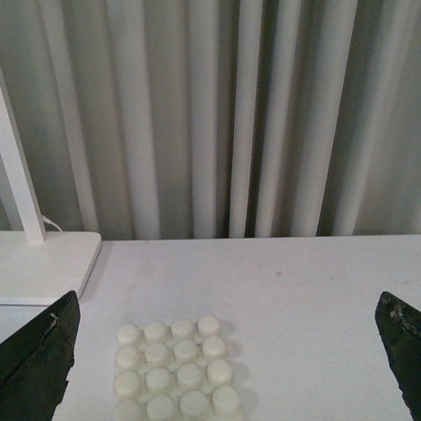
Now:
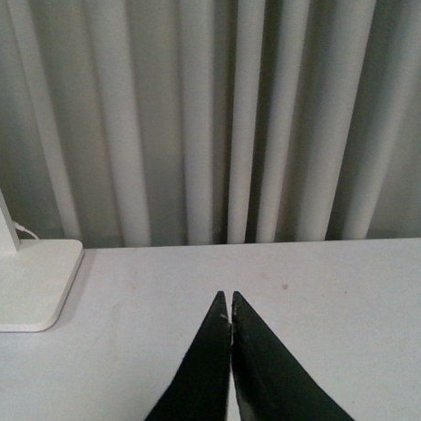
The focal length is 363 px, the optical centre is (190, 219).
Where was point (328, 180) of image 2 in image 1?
[318, 181]
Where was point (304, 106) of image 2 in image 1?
[296, 116]
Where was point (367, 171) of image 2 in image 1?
[352, 173]
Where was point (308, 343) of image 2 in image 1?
[297, 317]
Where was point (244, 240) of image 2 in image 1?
[244, 235]
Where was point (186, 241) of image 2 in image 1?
[192, 237]
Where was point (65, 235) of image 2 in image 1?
[85, 229]
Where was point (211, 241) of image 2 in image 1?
[215, 235]
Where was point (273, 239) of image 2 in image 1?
[270, 235]
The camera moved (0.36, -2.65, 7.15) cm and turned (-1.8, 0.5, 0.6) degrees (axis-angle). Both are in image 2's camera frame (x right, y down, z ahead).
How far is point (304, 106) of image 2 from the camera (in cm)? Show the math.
Same point in image 1: (296, 116)
Lens distortion: small
Without the rotation = (296, 116) rotated by (1.8, -0.5, -0.6) degrees = (292, 103)
Shift in x = 292 − 304 = -12 px
Pixels from centre = 292 − 190 = 102 px
Depth = (focal length × move right − pixels from centre × move ahead) / shift = (363 × 0.36 − 102 × 7.15) / (-12) = (130.68 − 729.3) / (-12) = -598.62 / (-12) = 49.9 cm
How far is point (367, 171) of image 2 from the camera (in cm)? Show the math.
Same point in image 1: (352, 173)
Lens distortion: small
Without the rotation = (352, 173) rotated by (1.8, -0.5, -0.6) degrees = (348, 160)
Shift in x = 348 − 367 = -19 px
Pixels from centre = 348 − 190 = 158 px
Depth = (focal length × move right − pixels from centre × move ahead) / shift = (363 × 0.36 − 158 × 7.15) / (-19) = (130.68 − 1129.7) / (-19) = -999.02 / (-19) = 52.6 cm
